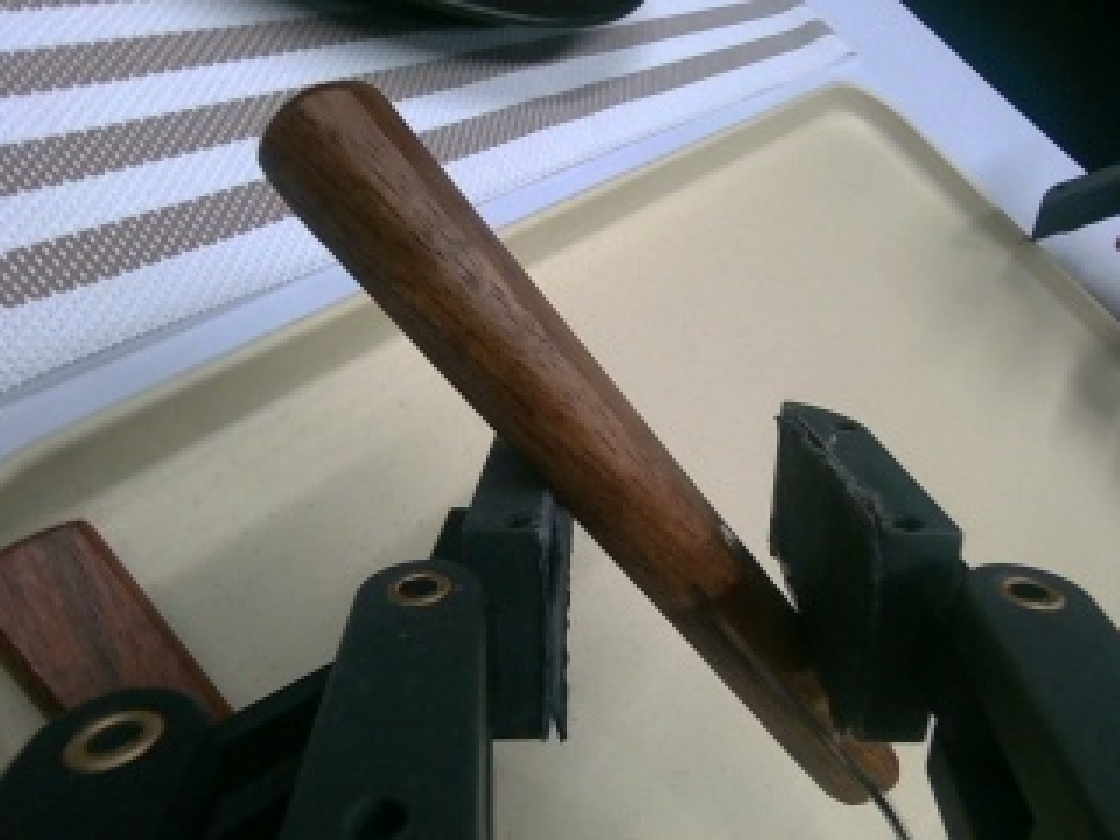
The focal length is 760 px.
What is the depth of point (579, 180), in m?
0.222
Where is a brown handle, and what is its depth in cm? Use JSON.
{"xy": [355, 169], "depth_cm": 6.7}
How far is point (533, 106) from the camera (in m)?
0.230
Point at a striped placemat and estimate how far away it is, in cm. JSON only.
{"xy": [82, 218], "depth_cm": 14.0}
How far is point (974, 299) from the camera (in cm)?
30.6
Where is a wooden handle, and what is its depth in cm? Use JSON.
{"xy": [61, 610], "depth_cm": 9.6}
